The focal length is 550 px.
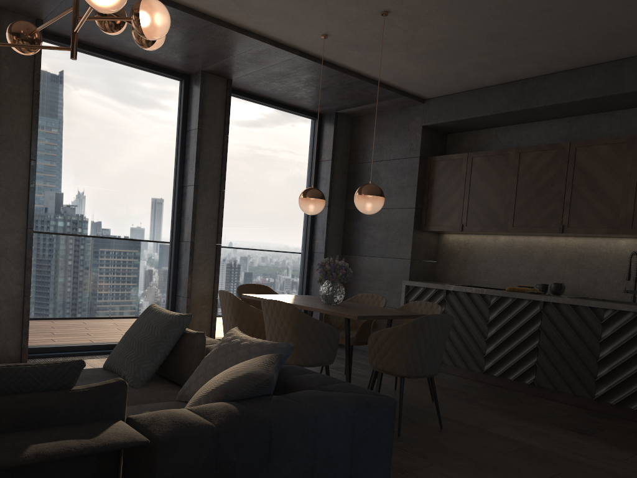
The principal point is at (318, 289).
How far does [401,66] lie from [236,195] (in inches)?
93.9

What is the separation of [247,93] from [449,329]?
409 centimetres

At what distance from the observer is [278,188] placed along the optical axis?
692cm

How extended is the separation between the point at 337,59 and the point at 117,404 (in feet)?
14.5

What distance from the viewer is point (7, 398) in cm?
161

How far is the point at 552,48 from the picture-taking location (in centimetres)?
464

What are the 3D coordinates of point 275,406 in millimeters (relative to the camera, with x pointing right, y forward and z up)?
(-159, 2024, -432)

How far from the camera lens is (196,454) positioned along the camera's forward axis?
1736 mm

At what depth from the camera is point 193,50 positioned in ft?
17.1

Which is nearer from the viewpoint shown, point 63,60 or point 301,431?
point 301,431

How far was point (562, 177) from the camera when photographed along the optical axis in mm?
5256

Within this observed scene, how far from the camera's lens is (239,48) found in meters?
5.07

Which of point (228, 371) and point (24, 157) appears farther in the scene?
point (24, 157)

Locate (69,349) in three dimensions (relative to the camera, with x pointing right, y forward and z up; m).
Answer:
(-2.45, 5.41, -0.59)

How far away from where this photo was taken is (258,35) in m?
4.83

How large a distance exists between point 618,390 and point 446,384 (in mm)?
1488

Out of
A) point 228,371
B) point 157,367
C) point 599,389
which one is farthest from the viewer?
point 599,389

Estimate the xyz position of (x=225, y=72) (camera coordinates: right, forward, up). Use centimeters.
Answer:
(-98, 579, 228)

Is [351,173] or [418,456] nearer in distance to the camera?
[418,456]

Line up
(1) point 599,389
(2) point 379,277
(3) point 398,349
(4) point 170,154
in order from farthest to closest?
(2) point 379,277 > (4) point 170,154 > (1) point 599,389 > (3) point 398,349

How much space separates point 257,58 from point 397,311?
112 inches

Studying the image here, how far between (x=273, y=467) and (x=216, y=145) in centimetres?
470

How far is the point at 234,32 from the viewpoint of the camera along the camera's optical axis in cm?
469
